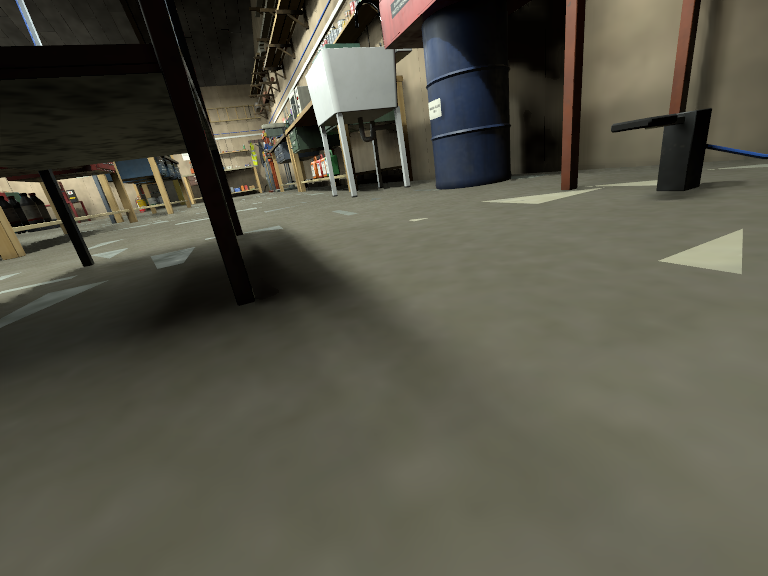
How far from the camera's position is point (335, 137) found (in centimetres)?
461.8

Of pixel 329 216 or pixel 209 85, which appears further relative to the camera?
pixel 209 85

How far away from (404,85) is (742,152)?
269.3 cm

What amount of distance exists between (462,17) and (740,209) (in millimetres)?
1389

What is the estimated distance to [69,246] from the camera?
198.6 cm

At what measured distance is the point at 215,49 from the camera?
9.25m

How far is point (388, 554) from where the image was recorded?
0.14 metres

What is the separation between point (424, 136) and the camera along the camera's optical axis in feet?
9.28

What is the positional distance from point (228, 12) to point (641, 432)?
451.87 inches

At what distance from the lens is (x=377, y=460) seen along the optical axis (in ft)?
0.62

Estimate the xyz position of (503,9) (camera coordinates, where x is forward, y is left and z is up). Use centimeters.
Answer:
(147.8, -53.2, 124.0)

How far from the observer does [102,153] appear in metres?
0.87

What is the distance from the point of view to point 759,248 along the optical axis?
390mm

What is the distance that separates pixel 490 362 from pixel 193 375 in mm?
267

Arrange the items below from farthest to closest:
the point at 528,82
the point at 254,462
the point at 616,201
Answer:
the point at 528,82
the point at 616,201
the point at 254,462

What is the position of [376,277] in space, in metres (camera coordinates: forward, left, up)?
(0.508, 0.011, 0.016)

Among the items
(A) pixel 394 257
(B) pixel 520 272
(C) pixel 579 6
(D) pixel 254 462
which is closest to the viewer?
(D) pixel 254 462

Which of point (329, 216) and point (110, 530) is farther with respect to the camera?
point (329, 216)

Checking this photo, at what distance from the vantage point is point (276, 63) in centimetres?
656.2

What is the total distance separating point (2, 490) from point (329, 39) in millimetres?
4579

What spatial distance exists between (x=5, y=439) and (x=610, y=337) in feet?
1.59

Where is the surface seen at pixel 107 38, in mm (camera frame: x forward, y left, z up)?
(8074, 6724, 6067)
